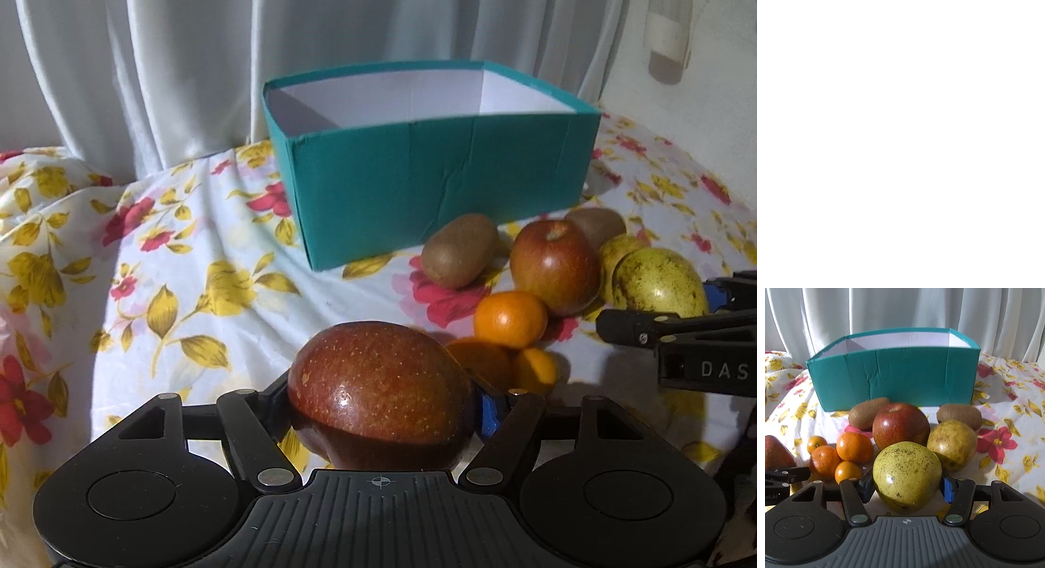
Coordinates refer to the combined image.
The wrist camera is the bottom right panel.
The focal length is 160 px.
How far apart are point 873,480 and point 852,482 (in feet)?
0.066

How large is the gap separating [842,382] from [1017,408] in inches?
12.96

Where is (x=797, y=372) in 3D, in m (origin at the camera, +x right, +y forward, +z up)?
(-0.394, 0.467, 0.207)

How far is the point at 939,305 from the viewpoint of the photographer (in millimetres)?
372

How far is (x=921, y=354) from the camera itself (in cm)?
20.7

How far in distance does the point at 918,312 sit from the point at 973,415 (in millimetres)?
396

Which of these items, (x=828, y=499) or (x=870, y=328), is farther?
(x=870, y=328)

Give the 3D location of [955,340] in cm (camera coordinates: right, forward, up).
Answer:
(11.8, 32.7, 20.7)

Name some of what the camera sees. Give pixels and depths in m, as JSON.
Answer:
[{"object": "fruit", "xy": [901, 426], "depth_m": 0.170}, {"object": "yellow-green pear", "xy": [907, 475], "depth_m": 0.101}]

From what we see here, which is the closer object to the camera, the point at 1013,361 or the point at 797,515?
the point at 797,515

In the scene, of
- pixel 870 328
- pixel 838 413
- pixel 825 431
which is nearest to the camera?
pixel 825 431

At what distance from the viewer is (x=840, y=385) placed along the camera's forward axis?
0.798ft

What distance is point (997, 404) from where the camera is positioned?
27.5 cm

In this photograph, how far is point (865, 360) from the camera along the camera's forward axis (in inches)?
8.41

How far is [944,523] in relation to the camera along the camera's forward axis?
53mm

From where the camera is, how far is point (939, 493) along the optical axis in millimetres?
162

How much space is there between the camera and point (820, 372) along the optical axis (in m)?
0.225

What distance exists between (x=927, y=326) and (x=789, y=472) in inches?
20.21
